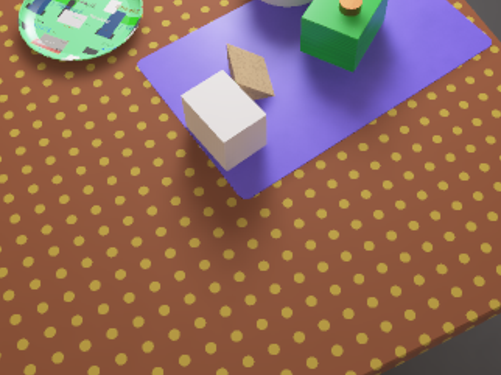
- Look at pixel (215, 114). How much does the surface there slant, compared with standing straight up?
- approximately 90°
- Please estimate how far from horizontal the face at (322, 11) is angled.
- approximately 0°
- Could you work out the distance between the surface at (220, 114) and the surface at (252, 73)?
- approximately 4 inches
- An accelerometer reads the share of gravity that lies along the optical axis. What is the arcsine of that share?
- approximately 61°
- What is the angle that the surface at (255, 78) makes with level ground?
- approximately 42°
